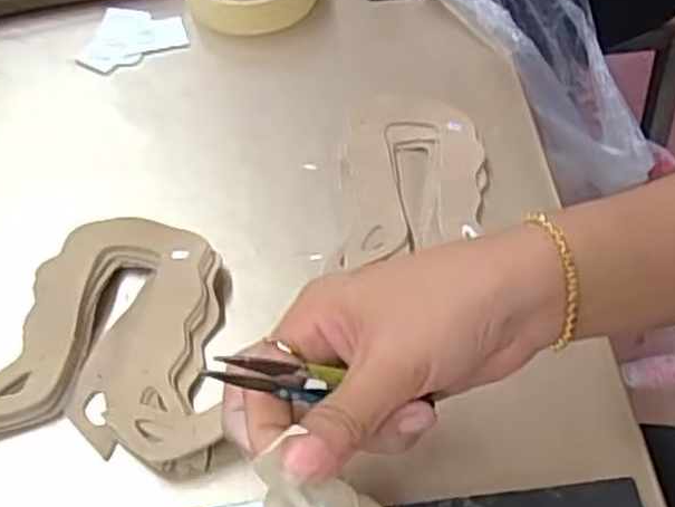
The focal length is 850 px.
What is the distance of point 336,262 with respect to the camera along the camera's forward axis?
0.44 m

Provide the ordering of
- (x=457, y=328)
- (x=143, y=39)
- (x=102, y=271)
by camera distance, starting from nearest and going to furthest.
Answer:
(x=457, y=328)
(x=102, y=271)
(x=143, y=39)

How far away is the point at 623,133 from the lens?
665mm

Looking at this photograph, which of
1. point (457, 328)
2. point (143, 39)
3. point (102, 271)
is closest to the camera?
point (457, 328)

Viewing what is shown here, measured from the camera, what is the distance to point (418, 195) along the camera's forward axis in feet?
1.50

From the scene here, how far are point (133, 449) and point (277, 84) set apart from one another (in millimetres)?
244

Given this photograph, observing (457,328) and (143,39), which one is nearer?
(457,328)

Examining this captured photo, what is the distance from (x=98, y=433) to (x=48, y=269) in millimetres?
87

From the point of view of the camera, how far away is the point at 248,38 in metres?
0.54

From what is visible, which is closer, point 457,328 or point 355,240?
point 457,328

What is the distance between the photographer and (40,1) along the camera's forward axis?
0.55 meters

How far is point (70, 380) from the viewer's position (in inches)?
15.56

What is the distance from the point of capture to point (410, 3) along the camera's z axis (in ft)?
1.87

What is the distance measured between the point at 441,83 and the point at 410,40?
0.153ft

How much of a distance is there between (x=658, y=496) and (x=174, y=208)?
28.2 centimetres

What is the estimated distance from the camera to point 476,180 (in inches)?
18.42

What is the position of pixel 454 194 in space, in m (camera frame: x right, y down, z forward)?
(0.064, -0.031, 0.460)

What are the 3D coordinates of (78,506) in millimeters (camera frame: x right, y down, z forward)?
(-109, 108, 362)

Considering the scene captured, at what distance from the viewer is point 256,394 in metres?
0.31

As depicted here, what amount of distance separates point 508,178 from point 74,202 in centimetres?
23.5

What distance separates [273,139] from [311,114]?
27mm

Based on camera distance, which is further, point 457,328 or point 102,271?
point 102,271

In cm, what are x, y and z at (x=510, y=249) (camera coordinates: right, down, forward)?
(6.3, -0.1, 30.7)
